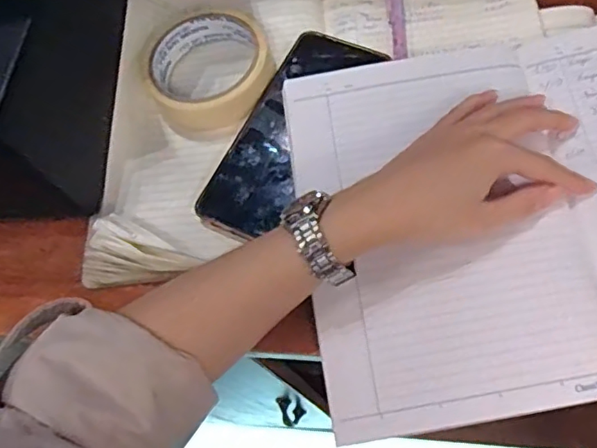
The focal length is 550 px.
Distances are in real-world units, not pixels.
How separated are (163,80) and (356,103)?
153 mm

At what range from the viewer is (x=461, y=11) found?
1.367 ft

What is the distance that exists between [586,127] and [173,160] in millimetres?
293

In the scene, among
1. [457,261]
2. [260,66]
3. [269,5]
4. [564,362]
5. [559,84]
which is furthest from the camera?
[269,5]

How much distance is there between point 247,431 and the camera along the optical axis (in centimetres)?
127.9

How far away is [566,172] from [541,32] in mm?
132

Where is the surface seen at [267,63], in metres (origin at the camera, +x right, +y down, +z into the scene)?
(-0.020, -0.118, 0.411)

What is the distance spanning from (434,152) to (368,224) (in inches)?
2.27

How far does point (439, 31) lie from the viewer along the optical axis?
0.413 meters

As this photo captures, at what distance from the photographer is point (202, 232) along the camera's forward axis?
0.386 m

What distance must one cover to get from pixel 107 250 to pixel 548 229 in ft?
0.926

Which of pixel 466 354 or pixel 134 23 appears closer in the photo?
pixel 466 354

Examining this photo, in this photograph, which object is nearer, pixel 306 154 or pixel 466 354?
pixel 466 354

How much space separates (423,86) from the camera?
1.264ft

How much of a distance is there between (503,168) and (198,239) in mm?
205

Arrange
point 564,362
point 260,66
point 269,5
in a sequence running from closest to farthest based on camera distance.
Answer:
point 564,362
point 260,66
point 269,5

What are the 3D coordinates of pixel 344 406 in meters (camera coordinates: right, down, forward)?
(0.029, 0.108, 0.324)

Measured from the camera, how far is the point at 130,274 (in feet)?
1.270

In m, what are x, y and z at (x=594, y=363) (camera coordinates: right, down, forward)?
(0.169, 0.080, 0.290)

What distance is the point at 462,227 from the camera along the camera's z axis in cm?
31.3

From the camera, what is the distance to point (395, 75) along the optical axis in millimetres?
393

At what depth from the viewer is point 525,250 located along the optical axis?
32.2 cm
